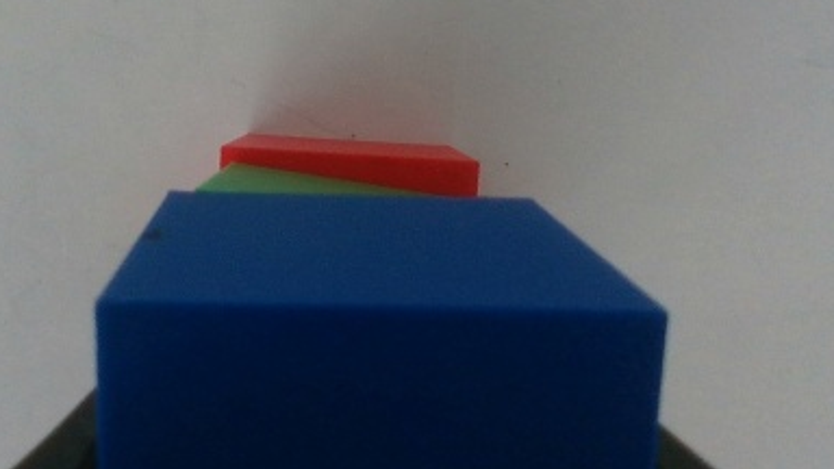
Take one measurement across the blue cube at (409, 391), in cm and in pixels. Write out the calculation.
Actual size ~ 5.0 cm
Edges: (96, 391), (659, 391)
Size in the image = 659 - 96 = 563 px
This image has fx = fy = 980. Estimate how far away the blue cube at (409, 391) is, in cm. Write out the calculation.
Distance from the camera = focal length * actual size / size in the image = 980 * 5.0 / 563 = 8.7 cm
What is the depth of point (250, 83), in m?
0.231
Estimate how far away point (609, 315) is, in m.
0.086
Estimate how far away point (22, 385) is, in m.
0.240
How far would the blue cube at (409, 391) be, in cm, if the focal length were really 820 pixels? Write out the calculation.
Distance from the camera = focal length * actual size / size in the image = 820 * 5.0 / 563 = 7.3 cm
